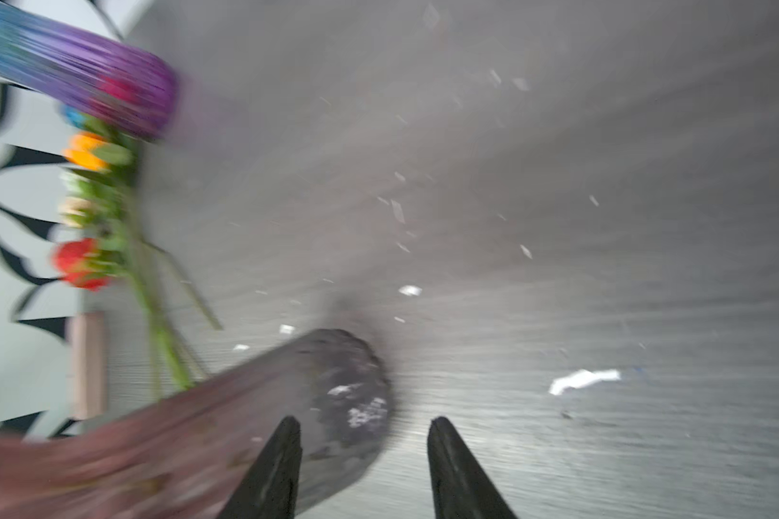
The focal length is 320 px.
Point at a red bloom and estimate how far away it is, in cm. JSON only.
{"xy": [69, 260], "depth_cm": 51.0}
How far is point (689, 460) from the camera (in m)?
0.150
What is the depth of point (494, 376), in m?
0.202
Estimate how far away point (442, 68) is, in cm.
23.1
